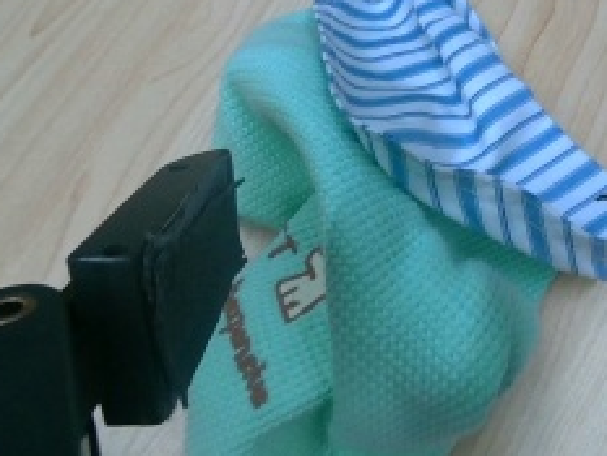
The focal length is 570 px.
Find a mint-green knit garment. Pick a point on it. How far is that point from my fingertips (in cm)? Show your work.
Where the fingertips would meet: pixel (438, 205), depth ≈ 11.2 cm
Mint-green knit garment: pixel (371, 345), depth ≈ 12.4 cm
Ahead = object depth - fingertip depth = 12.4 - 11.2 = 1.2 cm
Right of the fingertips ≈ -1.4 cm
Down from the fingertips ≈ 3.1 cm
Total distance = √(ahead² + right² + down²) = √(1.2² + (-1.4)² + 3.1²) = 3.6 cm
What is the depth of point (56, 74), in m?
0.23
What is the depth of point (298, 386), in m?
0.14
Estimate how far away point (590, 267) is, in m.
0.16
